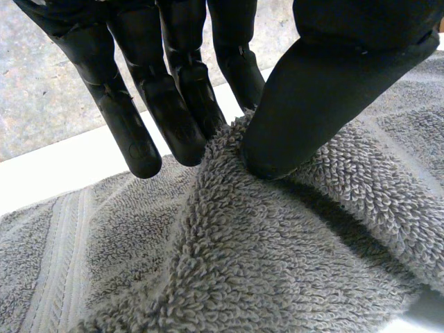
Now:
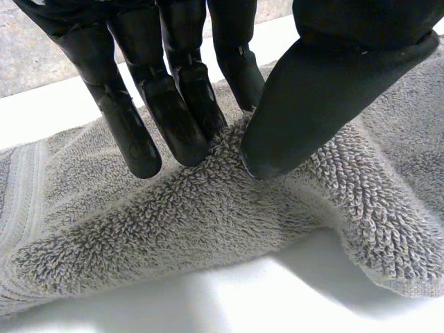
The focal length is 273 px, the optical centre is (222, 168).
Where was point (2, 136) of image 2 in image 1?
[46, 184]
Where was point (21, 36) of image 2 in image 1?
[69, 85]
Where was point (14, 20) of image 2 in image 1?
[65, 71]
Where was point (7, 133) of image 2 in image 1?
[51, 181]
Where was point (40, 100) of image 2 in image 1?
[84, 145]
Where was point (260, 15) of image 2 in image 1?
hidden
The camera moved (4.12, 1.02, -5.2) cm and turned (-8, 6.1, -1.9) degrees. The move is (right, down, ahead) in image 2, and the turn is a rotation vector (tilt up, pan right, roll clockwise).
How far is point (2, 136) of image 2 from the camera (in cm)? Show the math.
Same point in image 1: (46, 184)
Lens distortion: small
Without the rotation = (46, 184) rotated by (8, -6.1, 1.9) degrees = (1, 139)
Parallax in y = 139 - 136 = 3 px, too small to triangulate
Estimated depth ≈ 41.2 cm
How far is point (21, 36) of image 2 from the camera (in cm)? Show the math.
Same point in image 1: (69, 85)
Lens distortion: small
Without the rotation = (69, 85) rotated by (8, -6.1, 1.9) degrees = (21, 27)
Parallax in y = 27 - 36 = -9 px, too small to triangulate
Estimated depth ≈ 53.9 cm
